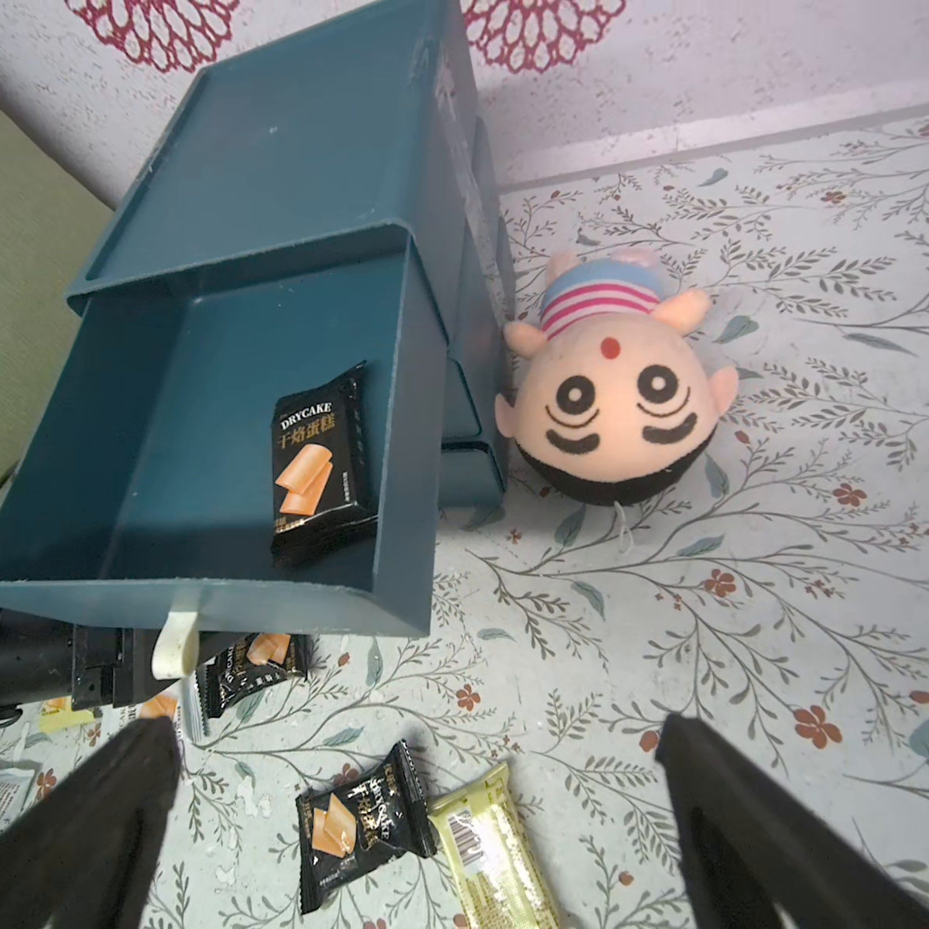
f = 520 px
1. What is the fingertip distance to the plush toy at (611, 420)? [centimeters]
Approx. 23.3 centimeters
2. Please state the horizontal and vertical adjustment that aligns the gripper's axis with the yellow packet at (477, 821). [centimeters]
3.1 centimeters to the right and 20.0 centimeters down
3. I'd like to know the vertical offset, gripper frame, from my fingers' line to the black packet at (384, 798). [centimeters]
20.8 centimeters down
